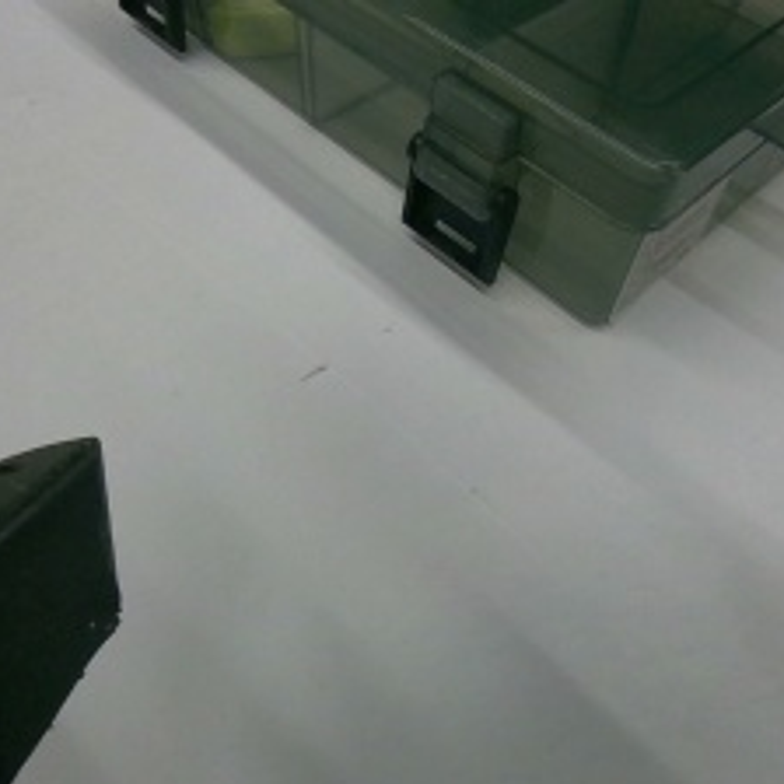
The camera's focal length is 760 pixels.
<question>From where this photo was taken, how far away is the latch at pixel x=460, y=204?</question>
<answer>15.7 cm.</answer>
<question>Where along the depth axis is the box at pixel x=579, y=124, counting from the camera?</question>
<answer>13.6 cm.</answer>
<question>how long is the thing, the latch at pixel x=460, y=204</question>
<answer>3.9 cm.</answer>
